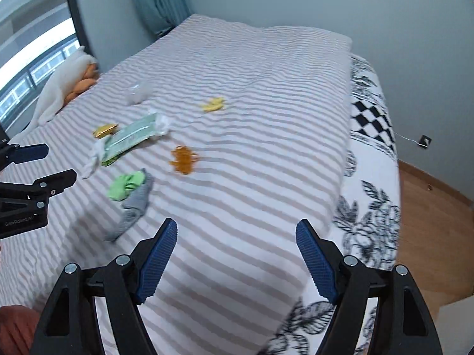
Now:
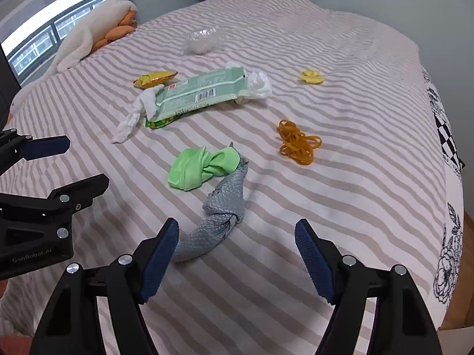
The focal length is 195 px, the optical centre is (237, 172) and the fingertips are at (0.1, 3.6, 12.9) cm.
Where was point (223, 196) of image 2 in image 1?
[130, 199]
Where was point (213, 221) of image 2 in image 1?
[127, 214]
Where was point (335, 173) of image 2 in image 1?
[201, 175]
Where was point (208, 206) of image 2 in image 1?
[124, 206]
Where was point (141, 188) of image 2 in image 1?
[97, 203]
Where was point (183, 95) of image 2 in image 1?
[121, 141]
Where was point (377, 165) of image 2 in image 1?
[234, 164]
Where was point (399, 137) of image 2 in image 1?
[272, 135]
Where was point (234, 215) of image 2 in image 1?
[137, 209]
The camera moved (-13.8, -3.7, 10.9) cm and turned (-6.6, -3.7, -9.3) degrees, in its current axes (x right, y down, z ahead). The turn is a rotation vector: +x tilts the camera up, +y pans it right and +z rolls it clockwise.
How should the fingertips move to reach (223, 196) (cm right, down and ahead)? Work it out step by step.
Same point in image 1: (130, 199)
Lens distortion: too large to triangulate
Estimated depth: about 18.1 cm
Right of the camera = (x - centre x) * depth / focal length = (223 - 237) * 18.1 / 195 = -1.3 cm
Down from the camera = (y - centre y) * depth / focal length = (196 - 172) * 18.1 / 195 = 2.2 cm
From the fingertips = (right, down, depth) - fingertips = (-1.3, 2.2, 18.1) - (0.1, 3.6, 12.9) = (-1.4, -1.4, 5.2) cm
Between the fingers? no
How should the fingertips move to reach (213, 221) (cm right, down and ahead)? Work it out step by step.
Same point in image 1: (127, 214)
Lens distortion: too large to triangulate
Estimated depth: about 16.7 cm
Right of the camera: about -2.1 cm
Down from the camera: about 4.4 cm
From the fingertips = (right, down, depth) - fingertips = (-2.1, 4.4, 16.7) - (0.1, 3.6, 12.9) = (-2.2, 0.8, 3.8) cm
Between the fingers? no
